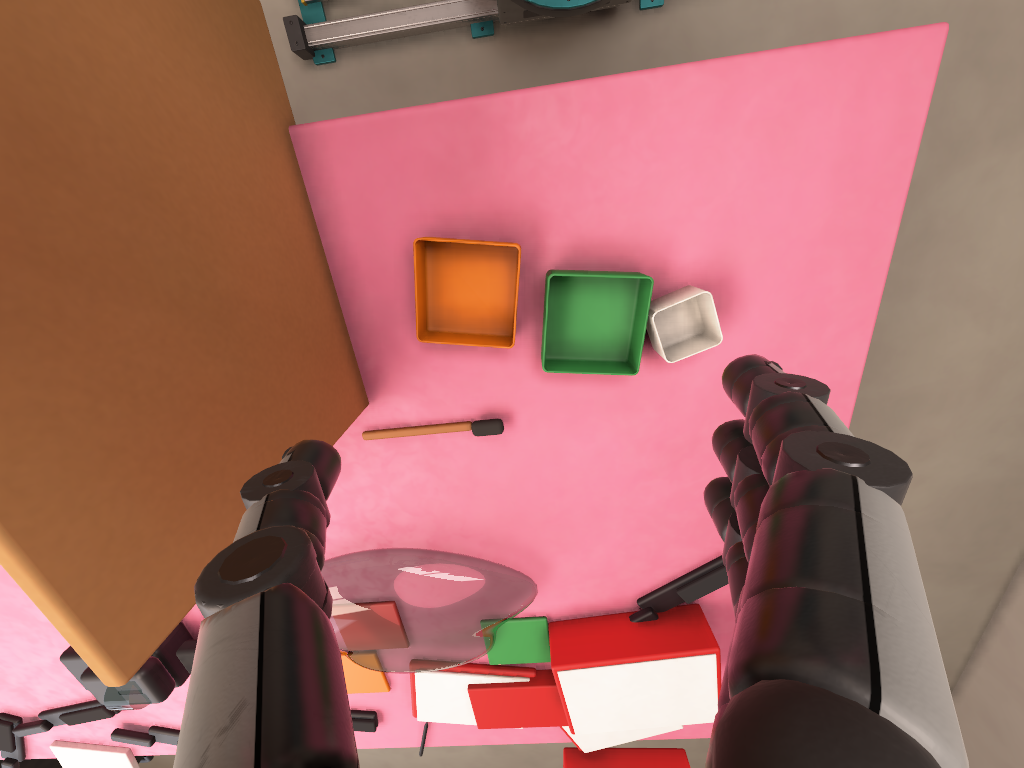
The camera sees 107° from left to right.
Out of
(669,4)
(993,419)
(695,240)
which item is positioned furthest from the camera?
(993,419)

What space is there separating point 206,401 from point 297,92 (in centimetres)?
118.1

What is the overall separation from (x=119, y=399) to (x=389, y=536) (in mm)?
531

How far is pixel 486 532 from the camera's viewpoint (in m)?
0.688

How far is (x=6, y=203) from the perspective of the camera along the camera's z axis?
0.651ft

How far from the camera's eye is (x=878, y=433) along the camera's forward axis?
4.663 feet

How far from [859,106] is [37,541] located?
790 mm

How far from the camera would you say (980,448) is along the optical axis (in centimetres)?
143.3

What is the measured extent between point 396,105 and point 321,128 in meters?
0.787

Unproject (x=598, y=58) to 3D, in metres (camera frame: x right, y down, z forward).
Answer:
(0.232, -0.873, 1.013)

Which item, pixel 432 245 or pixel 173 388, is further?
pixel 432 245

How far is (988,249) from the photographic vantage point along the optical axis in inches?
45.92

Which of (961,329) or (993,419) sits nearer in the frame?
(961,329)

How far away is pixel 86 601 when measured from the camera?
215 millimetres

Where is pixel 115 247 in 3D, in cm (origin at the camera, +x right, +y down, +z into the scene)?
(-26.2, -9.0, 24.9)

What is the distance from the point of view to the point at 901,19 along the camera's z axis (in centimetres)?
96.5

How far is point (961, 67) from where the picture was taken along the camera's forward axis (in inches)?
39.31

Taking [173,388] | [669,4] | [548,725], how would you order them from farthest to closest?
[669,4]
[548,725]
[173,388]

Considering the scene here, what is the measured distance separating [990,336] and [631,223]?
65.17 inches

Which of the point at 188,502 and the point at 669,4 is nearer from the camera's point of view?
the point at 188,502

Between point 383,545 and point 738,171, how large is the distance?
0.800 m

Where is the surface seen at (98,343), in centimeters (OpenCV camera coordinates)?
(-25.6, -2.5, 23.4)

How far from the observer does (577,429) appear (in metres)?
0.600
